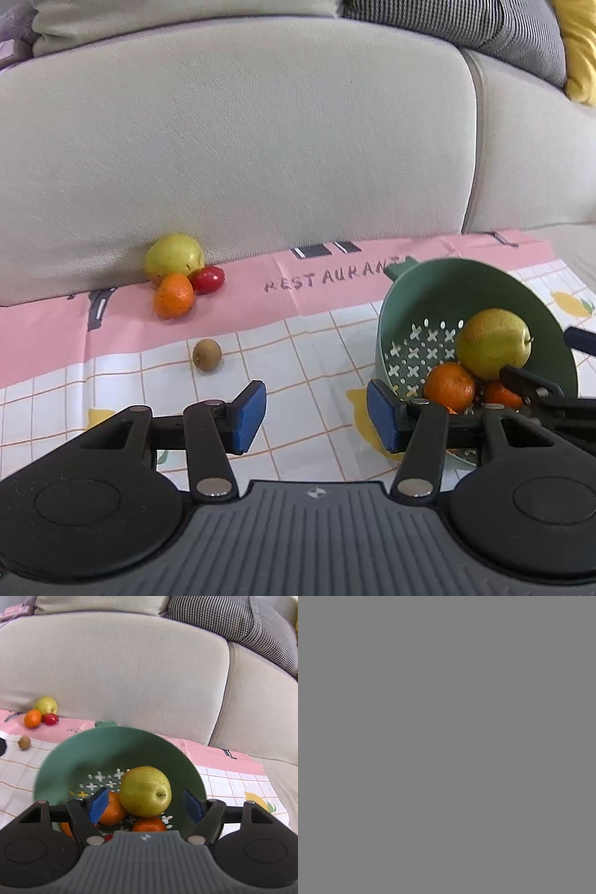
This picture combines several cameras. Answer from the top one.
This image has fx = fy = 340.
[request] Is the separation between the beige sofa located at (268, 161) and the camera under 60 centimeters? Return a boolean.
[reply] True
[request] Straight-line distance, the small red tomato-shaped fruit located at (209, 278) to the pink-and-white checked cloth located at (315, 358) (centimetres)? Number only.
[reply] 14.0
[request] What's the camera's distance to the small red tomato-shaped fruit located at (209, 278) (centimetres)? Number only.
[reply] 35.6
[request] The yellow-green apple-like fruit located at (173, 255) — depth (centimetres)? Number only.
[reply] 34.7
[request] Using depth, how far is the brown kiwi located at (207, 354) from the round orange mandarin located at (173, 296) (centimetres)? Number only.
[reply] 7.1
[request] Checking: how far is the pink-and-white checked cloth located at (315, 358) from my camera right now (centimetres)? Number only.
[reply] 31.4
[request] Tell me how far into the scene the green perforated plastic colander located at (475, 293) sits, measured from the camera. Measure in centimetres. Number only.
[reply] 31.4
